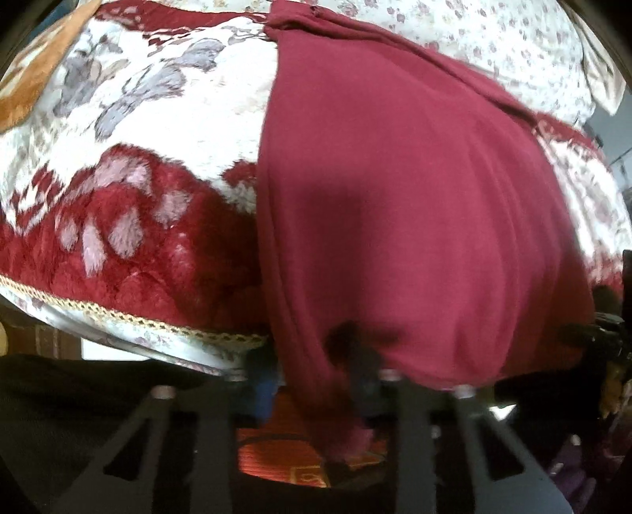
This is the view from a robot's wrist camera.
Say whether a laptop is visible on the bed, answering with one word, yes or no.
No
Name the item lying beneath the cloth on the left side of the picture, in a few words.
A plush floral blanket
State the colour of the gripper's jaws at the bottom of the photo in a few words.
Black or dark grey
nearer the camera? the spot at pixel (442, 193) or the plush red-and-white floral blanket located at (138, 237)
Reply in plain English.
The plush red-and-white floral blanket located at (138, 237) is the nearer one.
What distance separates the maroon garment located at (415, 198) from the camera? Reply in plain English.
0.119 metres from the camera.
